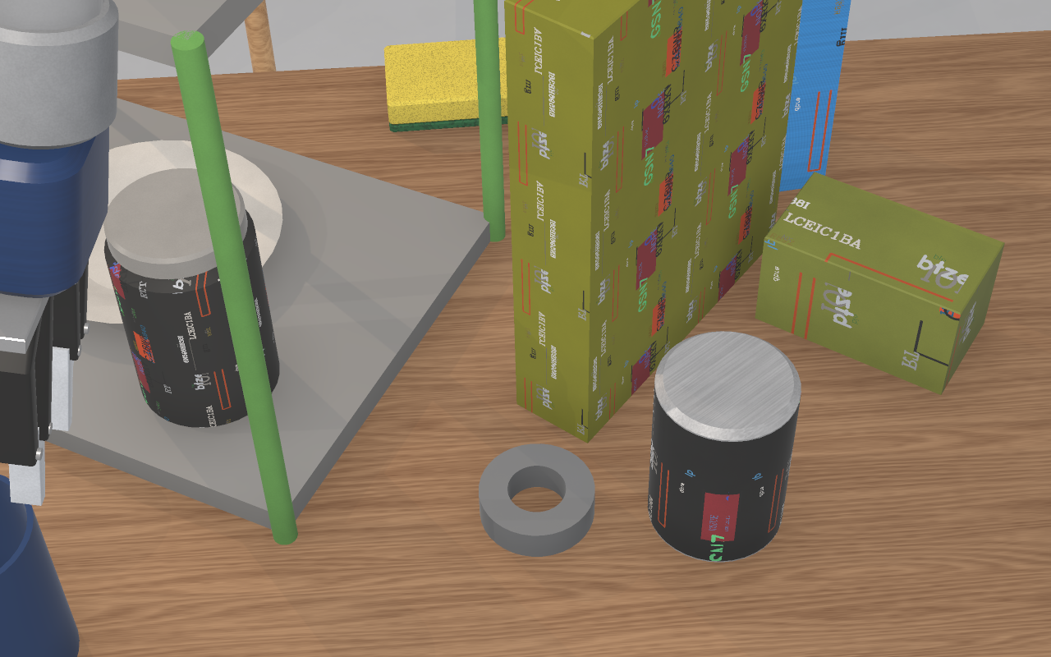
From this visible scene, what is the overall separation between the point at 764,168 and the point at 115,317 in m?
0.395

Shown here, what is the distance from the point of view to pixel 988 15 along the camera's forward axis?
231.1 centimetres

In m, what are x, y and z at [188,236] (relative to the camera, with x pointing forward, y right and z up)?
(0.883, -0.174, 0.048)

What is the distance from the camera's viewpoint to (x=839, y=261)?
0.977 meters

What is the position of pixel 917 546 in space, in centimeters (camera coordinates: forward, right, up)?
(92.4, 21.2, -11.8)

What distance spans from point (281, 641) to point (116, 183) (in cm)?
35.9

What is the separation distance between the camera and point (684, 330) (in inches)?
40.38

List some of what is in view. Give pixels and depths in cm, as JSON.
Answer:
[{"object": "sponge", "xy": [436, 85], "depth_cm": 116.3}]

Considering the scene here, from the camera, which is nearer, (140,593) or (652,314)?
(140,593)

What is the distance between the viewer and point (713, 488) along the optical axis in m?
0.869

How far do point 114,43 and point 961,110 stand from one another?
0.750m

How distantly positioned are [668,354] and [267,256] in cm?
28.9

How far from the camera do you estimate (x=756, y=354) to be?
874 millimetres

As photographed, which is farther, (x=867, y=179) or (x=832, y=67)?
(x=867, y=179)

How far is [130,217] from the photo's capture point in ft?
2.930

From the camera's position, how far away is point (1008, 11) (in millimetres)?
2317

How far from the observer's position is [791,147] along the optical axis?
1.094 metres

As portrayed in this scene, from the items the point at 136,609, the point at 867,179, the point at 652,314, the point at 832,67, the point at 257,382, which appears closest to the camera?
the point at 257,382
